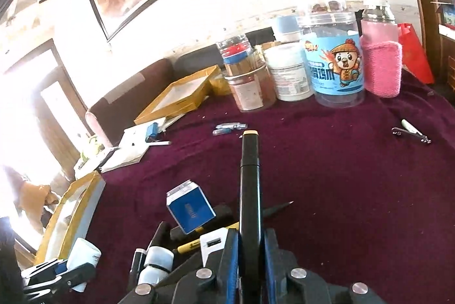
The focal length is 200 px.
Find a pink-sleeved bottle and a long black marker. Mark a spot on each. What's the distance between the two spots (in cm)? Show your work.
Pink-sleeved bottle: at (381, 60), depth ~ 23.5 cm
Long black marker: at (250, 210), depth ~ 12.1 cm
Gap in the image plane ~ 30.8 cm
Depth gap = 23.5 - 12.1 = 11.4 cm
Total distance = sqrt(gap in the image plane**2 + depth gap**2) = sqrt(30.8**2 + 11.4**2) = 32.8 cm
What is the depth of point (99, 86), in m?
2.05
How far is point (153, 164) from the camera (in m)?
0.37
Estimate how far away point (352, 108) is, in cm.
28.7
